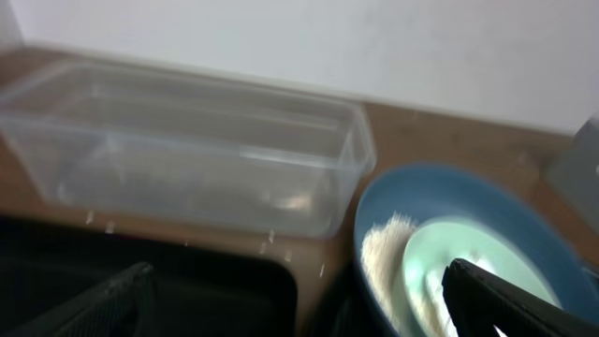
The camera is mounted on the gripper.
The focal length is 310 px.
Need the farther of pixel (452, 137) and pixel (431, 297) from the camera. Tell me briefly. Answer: Pixel (452, 137).
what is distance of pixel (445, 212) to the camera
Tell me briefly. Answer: It's 0.316 metres away.
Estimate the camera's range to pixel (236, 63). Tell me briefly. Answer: About 0.574 metres from the camera.
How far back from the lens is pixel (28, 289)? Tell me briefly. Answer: It's roughly 0.218 metres from the lens.
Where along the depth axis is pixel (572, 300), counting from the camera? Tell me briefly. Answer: It's roughly 0.240 metres from the lens.
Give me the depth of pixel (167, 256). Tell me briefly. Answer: 0.244 metres or so.
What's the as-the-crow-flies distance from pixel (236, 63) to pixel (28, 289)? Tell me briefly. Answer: Estimated: 0.464 metres.
